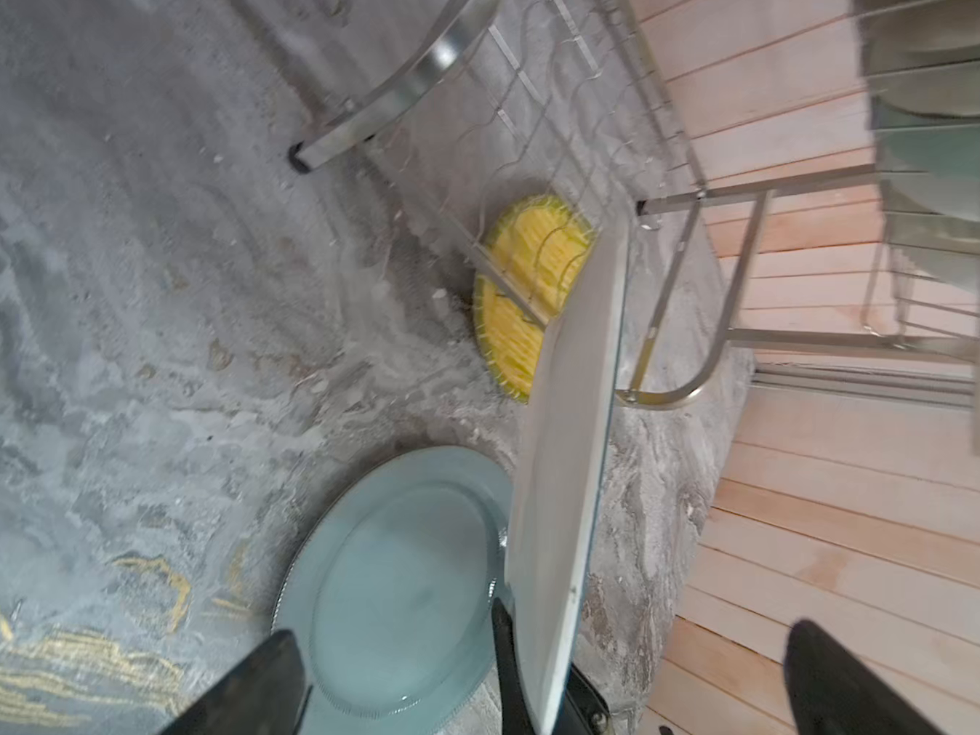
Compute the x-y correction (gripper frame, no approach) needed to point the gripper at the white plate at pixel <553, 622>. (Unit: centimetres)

0.4 to the right, then 2.8 down

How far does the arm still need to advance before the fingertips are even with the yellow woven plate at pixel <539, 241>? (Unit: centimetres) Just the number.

37.7

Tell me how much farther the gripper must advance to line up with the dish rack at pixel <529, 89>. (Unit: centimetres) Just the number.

43.2

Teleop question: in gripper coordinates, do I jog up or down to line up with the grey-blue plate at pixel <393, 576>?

down

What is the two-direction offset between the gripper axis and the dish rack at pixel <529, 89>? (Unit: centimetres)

0.5 to the left, then 10.4 up

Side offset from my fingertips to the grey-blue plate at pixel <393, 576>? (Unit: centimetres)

11.0 to the left

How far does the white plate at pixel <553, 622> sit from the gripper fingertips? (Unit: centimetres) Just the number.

4.1

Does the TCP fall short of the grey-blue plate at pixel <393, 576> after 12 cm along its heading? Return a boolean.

True

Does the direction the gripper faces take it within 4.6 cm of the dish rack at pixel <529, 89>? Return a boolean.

False

